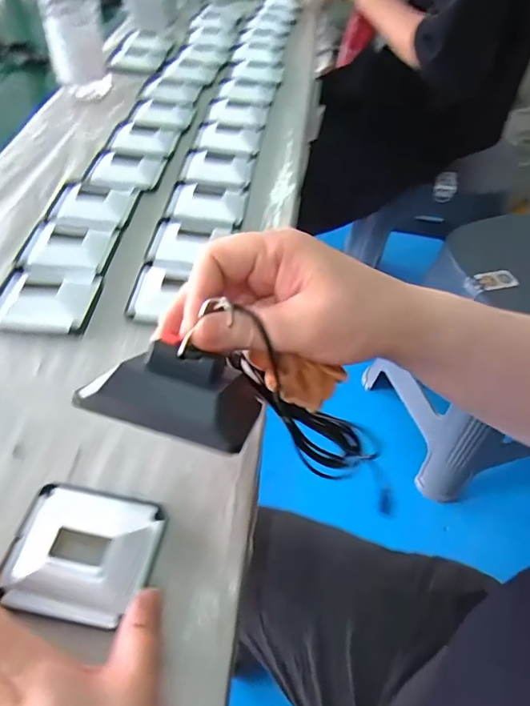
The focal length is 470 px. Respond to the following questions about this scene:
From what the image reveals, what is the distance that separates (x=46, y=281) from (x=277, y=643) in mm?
381

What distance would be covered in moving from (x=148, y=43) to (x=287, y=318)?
706mm

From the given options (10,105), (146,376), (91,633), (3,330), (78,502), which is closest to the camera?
(146,376)

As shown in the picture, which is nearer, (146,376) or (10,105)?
(146,376)

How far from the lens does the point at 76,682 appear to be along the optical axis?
7.58 inches

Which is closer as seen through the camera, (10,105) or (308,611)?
(308,611)

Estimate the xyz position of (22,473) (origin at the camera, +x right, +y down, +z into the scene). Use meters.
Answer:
(-0.154, 0.076, 0.297)

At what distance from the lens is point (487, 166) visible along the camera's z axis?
105.3 cm

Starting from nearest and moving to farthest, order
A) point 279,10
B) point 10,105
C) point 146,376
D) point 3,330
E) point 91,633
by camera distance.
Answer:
point 146,376
point 91,633
point 3,330
point 10,105
point 279,10

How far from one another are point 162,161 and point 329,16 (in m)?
1.906

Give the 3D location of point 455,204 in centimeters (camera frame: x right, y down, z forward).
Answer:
(43.9, -34.3, 108.2)

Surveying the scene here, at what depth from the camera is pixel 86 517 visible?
27.7 centimetres

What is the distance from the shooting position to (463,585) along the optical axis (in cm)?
40.0

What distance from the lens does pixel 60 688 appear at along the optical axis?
18.7 centimetres

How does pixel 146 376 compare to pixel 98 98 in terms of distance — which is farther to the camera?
pixel 98 98

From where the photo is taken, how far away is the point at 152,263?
0.420m

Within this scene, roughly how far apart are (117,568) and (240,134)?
491mm

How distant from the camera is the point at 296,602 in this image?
1.390 feet

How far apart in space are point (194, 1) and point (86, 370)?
2.730 feet

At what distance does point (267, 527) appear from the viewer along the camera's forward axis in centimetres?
47.7

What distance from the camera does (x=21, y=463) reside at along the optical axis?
0.302 meters

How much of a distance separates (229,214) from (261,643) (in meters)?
0.414

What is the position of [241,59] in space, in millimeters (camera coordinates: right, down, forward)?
(-36, -442, 706)
